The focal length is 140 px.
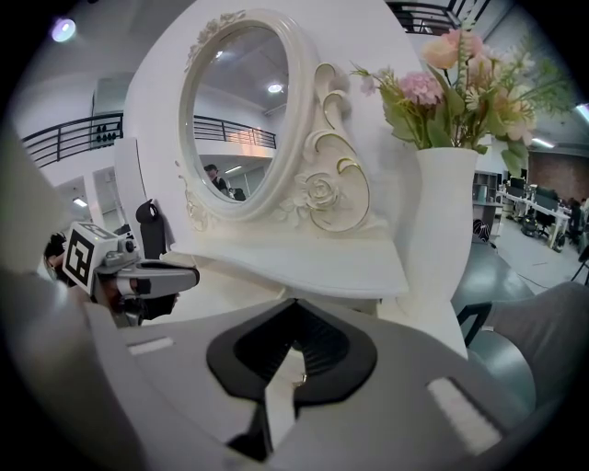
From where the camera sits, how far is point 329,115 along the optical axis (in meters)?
0.19

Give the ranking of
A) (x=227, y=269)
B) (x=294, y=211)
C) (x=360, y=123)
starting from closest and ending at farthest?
(x=360, y=123) → (x=294, y=211) → (x=227, y=269)

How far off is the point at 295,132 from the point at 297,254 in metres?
0.22

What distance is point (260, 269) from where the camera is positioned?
0.726 feet

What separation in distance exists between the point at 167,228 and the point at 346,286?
124.4 centimetres

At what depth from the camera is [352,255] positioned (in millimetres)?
210

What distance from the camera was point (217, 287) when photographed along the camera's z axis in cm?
32.7

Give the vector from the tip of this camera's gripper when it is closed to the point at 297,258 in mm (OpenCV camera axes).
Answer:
(8, -7, 124)

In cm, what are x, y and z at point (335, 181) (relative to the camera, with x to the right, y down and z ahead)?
(6.7, -8.7, 22.9)

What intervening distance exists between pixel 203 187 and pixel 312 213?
40.5cm

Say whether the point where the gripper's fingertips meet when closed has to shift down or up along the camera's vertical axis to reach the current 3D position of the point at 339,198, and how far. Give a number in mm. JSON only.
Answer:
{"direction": "up", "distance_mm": 112}

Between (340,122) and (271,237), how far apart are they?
0.28 meters

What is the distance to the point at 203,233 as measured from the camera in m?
0.50

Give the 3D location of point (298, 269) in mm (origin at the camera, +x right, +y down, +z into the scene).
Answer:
(2, 56, 204)

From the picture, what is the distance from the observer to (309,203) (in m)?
0.25

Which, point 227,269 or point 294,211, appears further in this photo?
point 227,269

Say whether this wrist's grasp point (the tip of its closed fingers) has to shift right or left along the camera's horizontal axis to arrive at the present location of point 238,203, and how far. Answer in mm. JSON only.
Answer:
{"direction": "left", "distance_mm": 152}

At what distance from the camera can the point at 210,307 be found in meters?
0.26

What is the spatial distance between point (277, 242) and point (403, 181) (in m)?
0.27

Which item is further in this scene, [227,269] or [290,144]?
[227,269]

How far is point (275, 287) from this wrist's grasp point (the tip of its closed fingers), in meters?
0.20

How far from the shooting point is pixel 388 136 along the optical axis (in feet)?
0.57

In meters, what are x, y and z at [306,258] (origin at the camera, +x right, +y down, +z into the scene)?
(0.015, 0.044, 0.228)

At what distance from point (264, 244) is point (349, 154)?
0.824 ft

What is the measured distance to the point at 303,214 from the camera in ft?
0.93

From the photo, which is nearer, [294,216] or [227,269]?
[294,216]

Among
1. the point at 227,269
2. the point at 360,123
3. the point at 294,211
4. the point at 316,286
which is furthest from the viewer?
the point at 227,269
